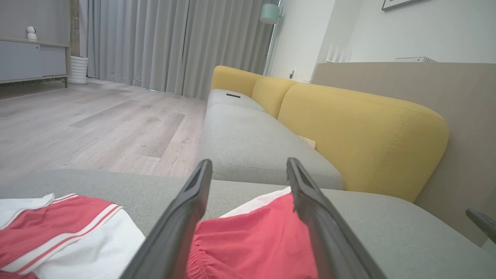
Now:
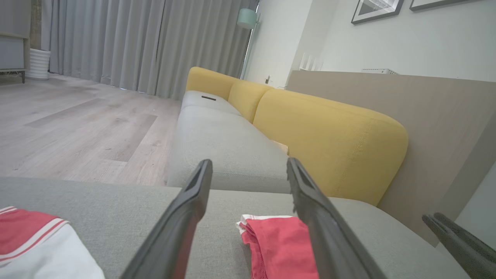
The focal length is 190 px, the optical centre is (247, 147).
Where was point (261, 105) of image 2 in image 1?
[286, 100]
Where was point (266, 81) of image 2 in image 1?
[291, 76]
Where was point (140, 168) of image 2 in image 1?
[172, 164]
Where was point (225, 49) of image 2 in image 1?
[248, 46]
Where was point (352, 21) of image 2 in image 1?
[383, 7]
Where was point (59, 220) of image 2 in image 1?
[115, 205]
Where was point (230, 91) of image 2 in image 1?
[254, 88]
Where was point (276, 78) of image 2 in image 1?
[301, 72]
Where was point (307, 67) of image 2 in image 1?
[333, 59]
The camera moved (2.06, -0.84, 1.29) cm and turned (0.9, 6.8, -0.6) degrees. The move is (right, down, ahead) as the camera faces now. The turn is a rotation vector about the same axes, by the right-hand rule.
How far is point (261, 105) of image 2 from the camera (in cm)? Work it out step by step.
Match in image 1: (286, 100)
Lens distortion: small
Corrected for the turn = (286, 100) rotated by (-0.9, -6.8, 0.6) degrees = (263, 104)
Disparity in x = 263 − 261 = 2 px, too small to triangulate
Depth ≈ 162.3 cm
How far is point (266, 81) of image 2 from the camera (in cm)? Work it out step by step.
Match in image 1: (291, 76)
Lens distortion: small
Corrected for the turn = (291, 76) rotated by (-0.9, -6.8, 0.6) degrees = (268, 81)
Disparity in x = 268 − 266 = 2 px, too small to triangulate
Depth ≈ 240.4 cm
